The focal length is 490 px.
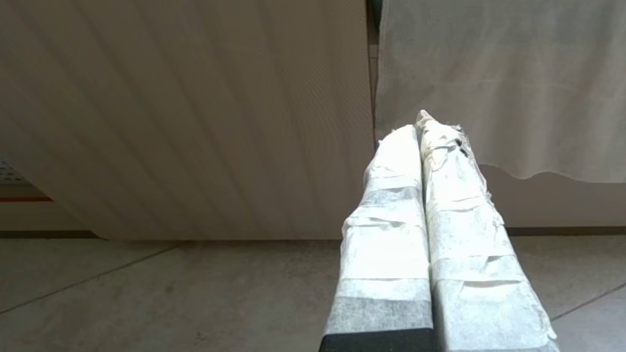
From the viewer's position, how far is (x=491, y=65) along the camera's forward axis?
37.3 cm

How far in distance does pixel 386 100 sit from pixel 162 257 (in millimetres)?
483

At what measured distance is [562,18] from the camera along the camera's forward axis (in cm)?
32.9

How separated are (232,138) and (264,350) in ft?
1.065

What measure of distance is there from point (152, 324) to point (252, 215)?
22.7cm

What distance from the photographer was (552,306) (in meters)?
0.616

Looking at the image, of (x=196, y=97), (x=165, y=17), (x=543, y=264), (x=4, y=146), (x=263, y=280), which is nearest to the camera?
(x=165, y=17)

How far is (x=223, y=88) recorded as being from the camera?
41.8 centimetres

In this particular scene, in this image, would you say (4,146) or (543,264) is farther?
(543,264)

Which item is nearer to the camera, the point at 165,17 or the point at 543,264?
the point at 165,17

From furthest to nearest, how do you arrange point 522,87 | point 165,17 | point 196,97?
point 196,97
point 522,87
point 165,17

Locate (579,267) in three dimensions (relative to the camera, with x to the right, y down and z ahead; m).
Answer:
(0.367, 0.127, 0.633)

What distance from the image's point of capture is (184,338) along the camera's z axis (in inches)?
27.24

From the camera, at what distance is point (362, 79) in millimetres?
391

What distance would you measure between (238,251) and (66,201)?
0.764 ft

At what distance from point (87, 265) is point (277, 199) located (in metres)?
0.363

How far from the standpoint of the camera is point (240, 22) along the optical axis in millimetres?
352

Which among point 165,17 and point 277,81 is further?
point 277,81

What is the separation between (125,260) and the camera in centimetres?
76.9

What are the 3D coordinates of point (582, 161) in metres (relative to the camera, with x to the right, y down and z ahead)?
(0.273, -0.015, 0.463)

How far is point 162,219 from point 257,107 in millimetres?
297

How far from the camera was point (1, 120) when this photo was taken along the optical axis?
48.9 cm

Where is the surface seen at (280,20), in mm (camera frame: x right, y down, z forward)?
(-22, -110, 348)
